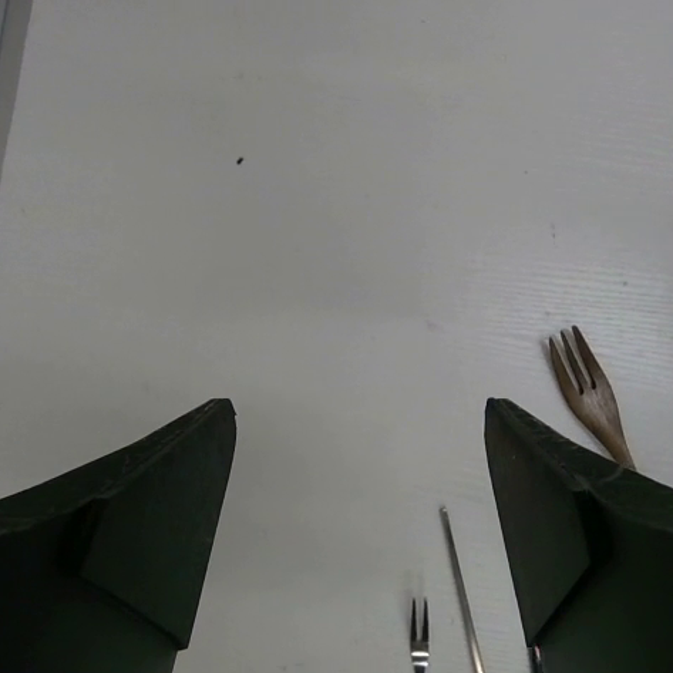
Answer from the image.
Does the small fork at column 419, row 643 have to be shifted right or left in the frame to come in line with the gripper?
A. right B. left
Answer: B
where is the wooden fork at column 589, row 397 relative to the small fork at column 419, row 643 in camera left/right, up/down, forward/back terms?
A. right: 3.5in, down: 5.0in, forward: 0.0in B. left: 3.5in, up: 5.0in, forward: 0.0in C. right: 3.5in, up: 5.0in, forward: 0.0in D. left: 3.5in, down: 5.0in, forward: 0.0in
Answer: C
